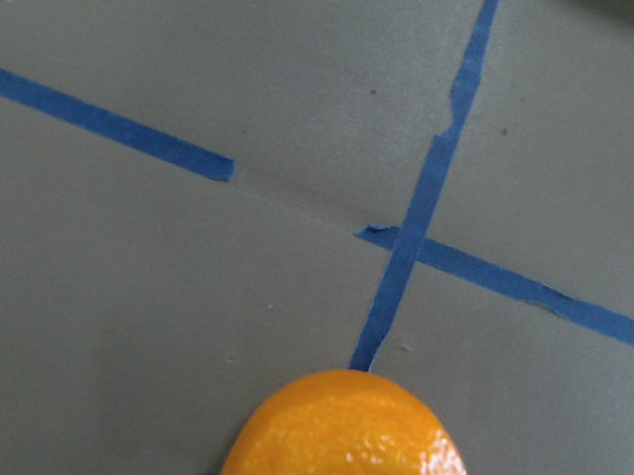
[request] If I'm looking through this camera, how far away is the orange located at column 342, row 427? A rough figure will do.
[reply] Roughly 12 centimetres from the viewpoint.
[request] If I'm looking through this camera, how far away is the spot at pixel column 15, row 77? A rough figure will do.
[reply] Roughly 17 centimetres from the viewpoint.
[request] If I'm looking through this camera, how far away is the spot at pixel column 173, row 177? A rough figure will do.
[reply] Roughly 17 centimetres from the viewpoint.
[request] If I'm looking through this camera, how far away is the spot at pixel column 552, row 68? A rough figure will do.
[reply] Roughly 19 centimetres from the viewpoint.
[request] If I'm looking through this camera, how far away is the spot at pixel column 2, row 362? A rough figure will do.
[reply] Roughly 16 centimetres from the viewpoint.
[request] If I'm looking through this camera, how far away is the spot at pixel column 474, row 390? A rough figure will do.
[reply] Roughly 17 centimetres from the viewpoint.
